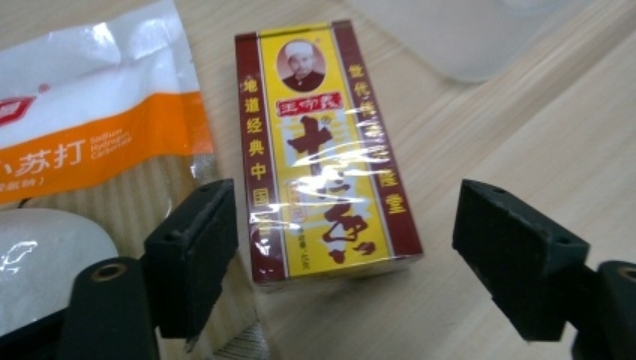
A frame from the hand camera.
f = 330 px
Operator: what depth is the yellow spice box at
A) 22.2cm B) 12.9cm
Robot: B
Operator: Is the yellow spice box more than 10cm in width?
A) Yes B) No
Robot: B
